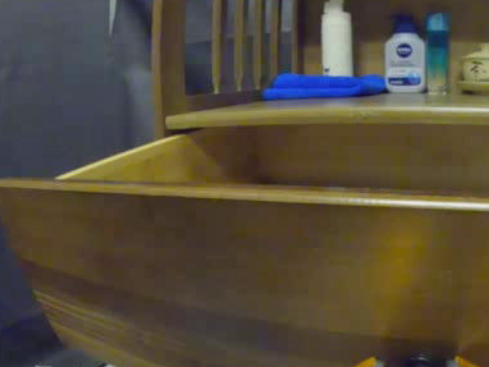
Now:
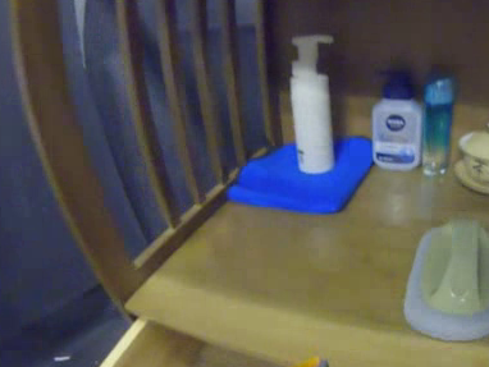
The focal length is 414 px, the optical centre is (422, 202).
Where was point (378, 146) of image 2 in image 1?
[390, 72]
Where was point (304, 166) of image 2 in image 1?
[329, 74]
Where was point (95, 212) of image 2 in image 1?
[176, 27]
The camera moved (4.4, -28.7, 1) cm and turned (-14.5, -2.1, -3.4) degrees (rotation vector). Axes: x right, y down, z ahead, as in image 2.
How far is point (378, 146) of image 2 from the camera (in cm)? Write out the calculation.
Match in image 1: (390, 72)
Lens distortion: too large to triangulate
Depth by eye ≈ 51.2 cm
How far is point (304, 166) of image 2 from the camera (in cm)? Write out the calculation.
Match in image 1: (329, 74)
Lens distortion: too large to triangulate
Depth by eye ≈ 47.8 cm
